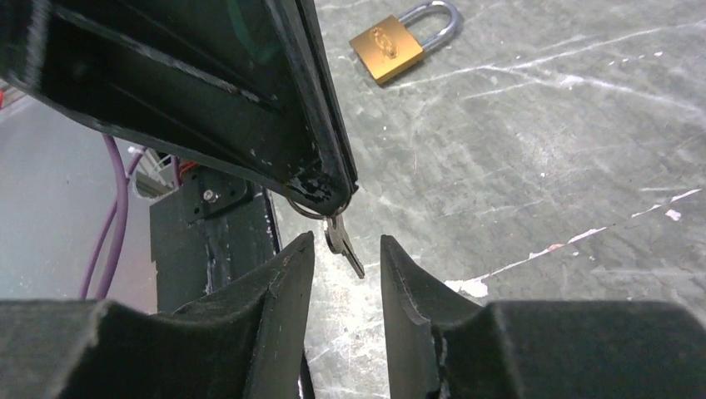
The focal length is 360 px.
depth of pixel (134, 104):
9.1 cm.
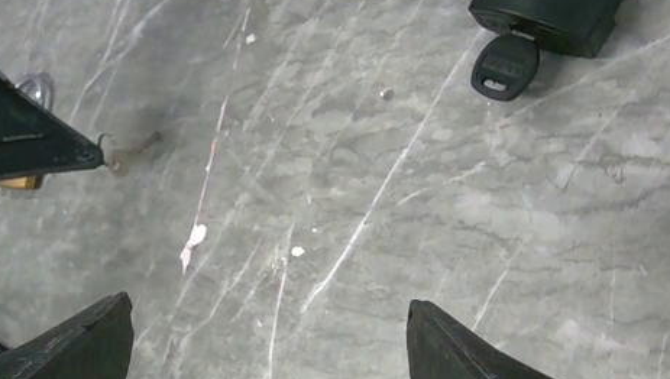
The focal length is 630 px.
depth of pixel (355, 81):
34.3 cm.
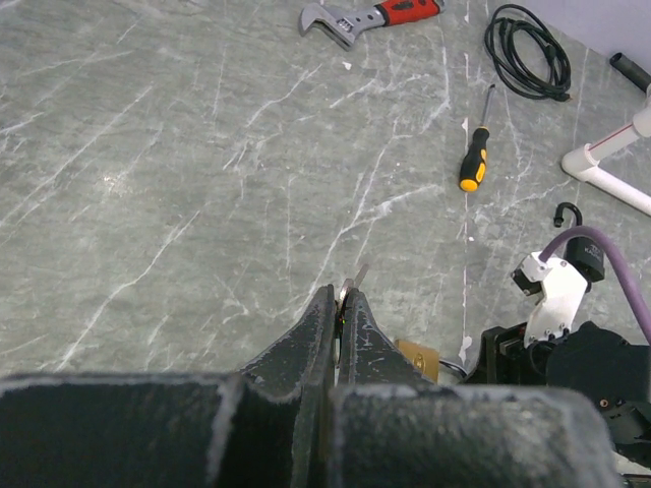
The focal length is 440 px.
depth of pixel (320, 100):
50.2 cm.
